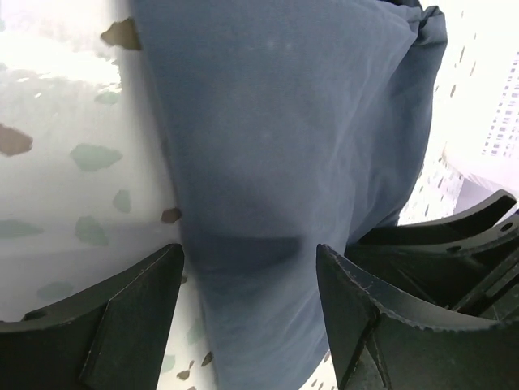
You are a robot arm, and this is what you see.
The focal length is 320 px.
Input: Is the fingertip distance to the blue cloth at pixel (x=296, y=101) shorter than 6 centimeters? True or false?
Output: False
